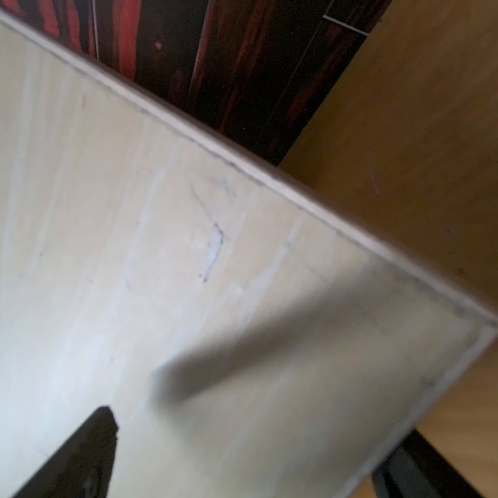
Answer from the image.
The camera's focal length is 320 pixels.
Are the gripper and the pale board near (x=66, y=259) aligned to within 3 cm?
A: Yes
B: No
B
Moving forward 1 cm along where it's aimed, does the hand stay short of the pale board near (x=66, y=259)?
A: No
B: Yes
B
